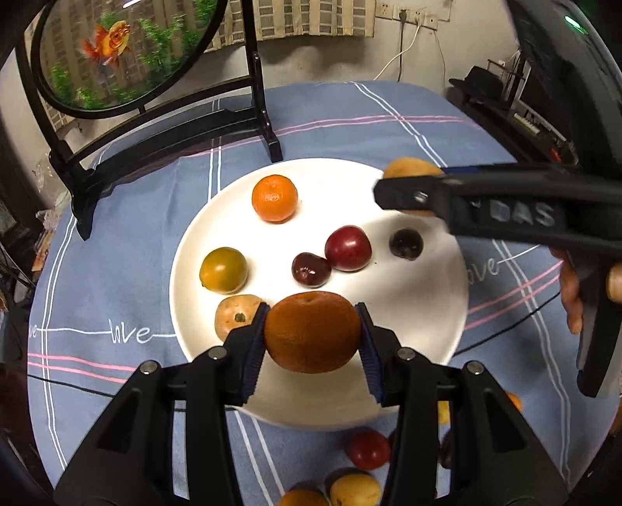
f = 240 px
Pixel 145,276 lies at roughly 212 millimeters from the camera.
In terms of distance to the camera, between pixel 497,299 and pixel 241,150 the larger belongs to pixel 241,150.
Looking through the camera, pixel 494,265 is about 206 millimeters away.
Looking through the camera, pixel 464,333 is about 174 millimeters away.
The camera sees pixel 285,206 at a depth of 221 millimeters.
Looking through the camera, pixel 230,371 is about 69 millimeters away.
